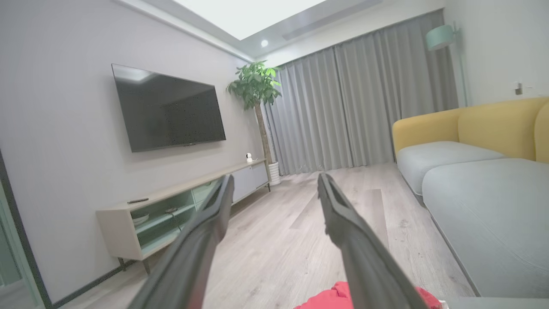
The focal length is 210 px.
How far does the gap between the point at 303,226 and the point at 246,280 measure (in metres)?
0.692

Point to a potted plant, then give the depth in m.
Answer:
(255, 86), 3.090 m

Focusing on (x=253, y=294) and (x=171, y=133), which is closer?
(x=253, y=294)

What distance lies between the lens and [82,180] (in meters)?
1.433

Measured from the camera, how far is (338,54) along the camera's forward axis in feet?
11.236

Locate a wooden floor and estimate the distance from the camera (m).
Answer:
[279, 240], 1.578 m

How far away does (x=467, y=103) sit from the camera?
261.0cm

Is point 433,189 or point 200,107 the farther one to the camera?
point 200,107

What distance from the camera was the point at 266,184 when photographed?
3.122 meters

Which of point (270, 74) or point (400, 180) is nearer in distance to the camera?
point (400, 180)

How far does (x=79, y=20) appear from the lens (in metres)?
1.490

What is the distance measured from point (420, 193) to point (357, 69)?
2525 millimetres

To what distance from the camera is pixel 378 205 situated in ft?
5.949

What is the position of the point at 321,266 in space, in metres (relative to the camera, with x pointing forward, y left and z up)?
(1.170, -0.267, -0.582)

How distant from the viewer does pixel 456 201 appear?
88.6cm

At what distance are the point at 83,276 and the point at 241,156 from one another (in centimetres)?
216.2

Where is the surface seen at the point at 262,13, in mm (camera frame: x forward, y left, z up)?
(2641, 150, 1930)

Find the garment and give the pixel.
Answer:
(332, 299)

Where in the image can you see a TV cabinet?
(171, 210)

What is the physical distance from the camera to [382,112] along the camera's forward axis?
130.41 inches

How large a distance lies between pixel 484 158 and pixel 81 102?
2.797m
